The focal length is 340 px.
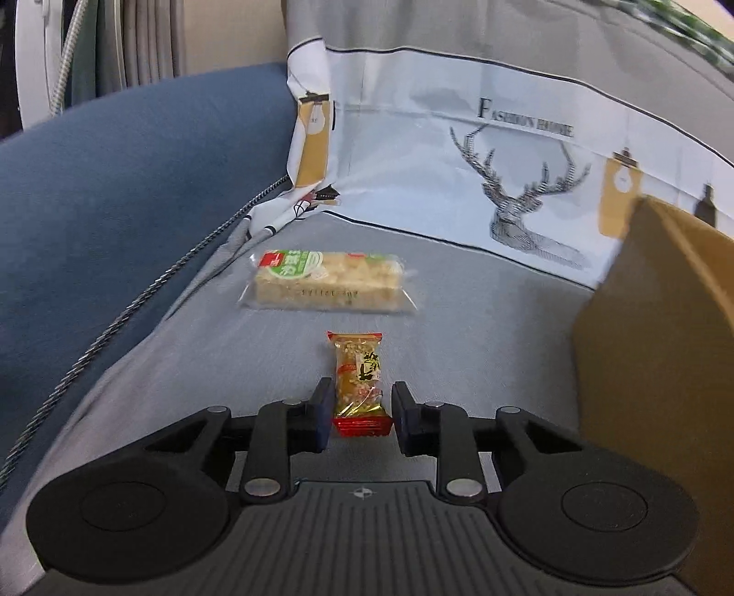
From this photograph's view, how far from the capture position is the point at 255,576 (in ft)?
0.116

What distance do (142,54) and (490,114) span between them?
0.727m

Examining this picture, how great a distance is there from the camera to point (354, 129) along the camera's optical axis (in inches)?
15.55

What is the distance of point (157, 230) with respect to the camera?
220 millimetres

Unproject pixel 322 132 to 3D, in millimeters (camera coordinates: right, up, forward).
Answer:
(-51, 218, 385)

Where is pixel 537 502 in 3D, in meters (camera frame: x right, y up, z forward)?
(0.031, -0.035, 0.048)

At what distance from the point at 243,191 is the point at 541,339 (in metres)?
0.289

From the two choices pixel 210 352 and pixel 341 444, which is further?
pixel 210 352

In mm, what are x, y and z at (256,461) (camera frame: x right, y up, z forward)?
(-22, -32, 65)

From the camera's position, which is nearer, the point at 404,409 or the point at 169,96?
the point at 404,409

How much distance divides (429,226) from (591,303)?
145 mm

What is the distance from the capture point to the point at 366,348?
14.2 centimetres

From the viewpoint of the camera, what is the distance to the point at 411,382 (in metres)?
0.160

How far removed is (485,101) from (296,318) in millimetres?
356

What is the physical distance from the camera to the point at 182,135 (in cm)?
21.3

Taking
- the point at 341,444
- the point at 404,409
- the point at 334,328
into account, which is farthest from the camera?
the point at 334,328

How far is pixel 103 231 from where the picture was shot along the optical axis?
0.557ft

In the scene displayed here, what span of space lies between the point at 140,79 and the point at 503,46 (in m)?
0.716

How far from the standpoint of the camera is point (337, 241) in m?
0.257

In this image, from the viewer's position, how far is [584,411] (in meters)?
0.150

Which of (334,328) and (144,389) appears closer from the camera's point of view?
(144,389)

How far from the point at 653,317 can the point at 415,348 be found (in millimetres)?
122

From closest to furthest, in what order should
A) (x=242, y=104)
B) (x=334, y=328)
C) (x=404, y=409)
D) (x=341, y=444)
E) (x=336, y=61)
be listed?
(x=404, y=409) < (x=341, y=444) < (x=334, y=328) < (x=242, y=104) < (x=336, y=61)
